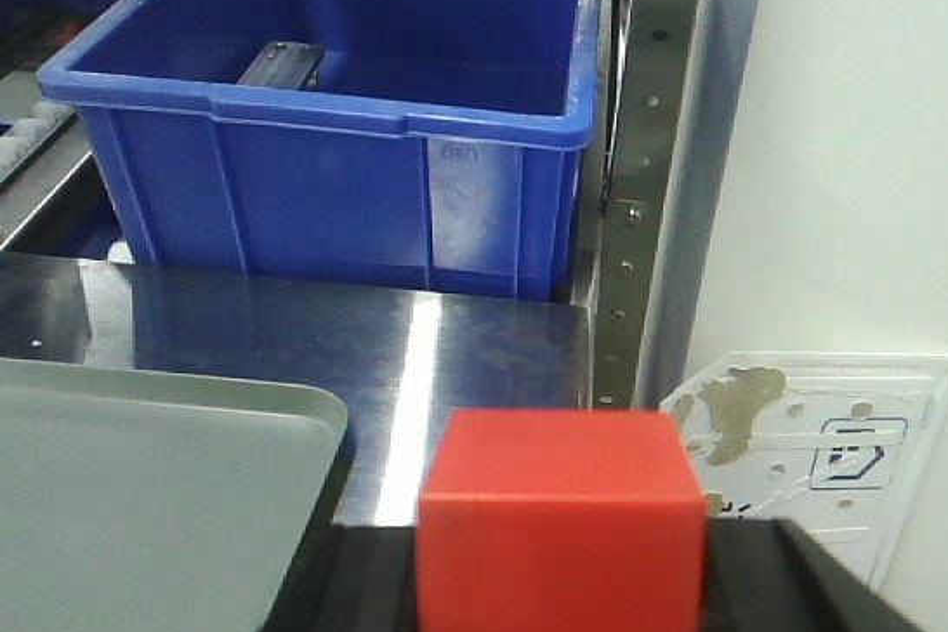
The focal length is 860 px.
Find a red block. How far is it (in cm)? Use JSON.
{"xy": [561, 528], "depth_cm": 9.8}
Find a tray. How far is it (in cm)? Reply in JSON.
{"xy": [160, 493], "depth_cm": 42.1}
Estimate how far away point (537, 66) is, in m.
0.96
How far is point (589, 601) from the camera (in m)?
0.10
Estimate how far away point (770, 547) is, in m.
0.11
